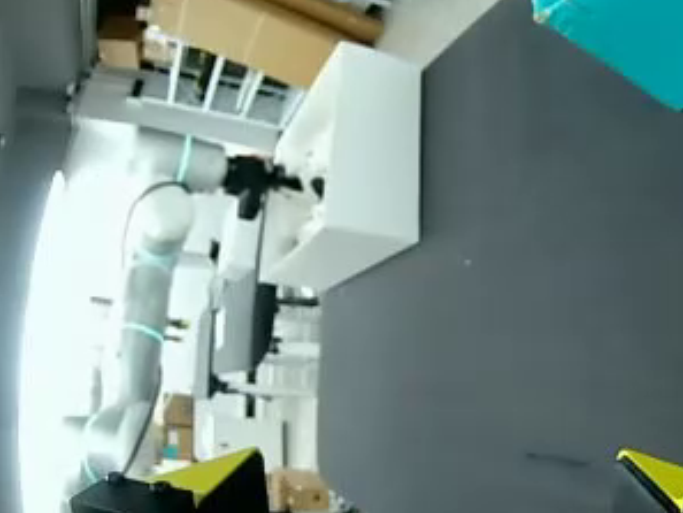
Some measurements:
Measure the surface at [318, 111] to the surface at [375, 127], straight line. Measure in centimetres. ~22.1 centimetres
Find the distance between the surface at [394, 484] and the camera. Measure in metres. ~0.627 metres
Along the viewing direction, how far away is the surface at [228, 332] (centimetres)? ~228.7 centimetres
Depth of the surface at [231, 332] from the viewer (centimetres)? ~224.2 centimetres
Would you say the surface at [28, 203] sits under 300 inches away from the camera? Yes
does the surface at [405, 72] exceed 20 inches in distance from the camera Yes
